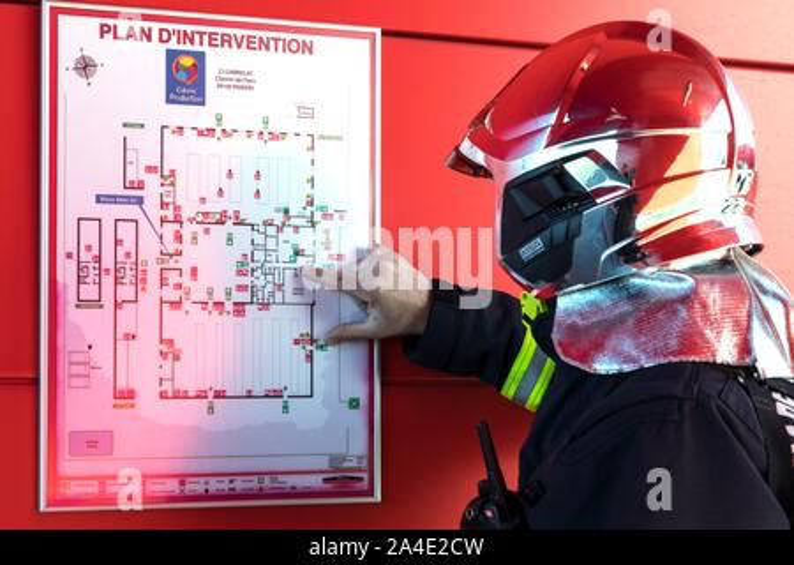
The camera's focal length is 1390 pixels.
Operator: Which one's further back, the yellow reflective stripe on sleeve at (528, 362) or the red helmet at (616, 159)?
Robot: The yellow reflective stripe on sleeve
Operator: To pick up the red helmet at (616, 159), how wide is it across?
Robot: 0.8 feet
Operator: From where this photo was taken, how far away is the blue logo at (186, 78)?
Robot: 5.4 feet
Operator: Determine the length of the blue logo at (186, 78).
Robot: 0.2 feet
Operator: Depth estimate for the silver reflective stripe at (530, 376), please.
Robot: 5.6 feet
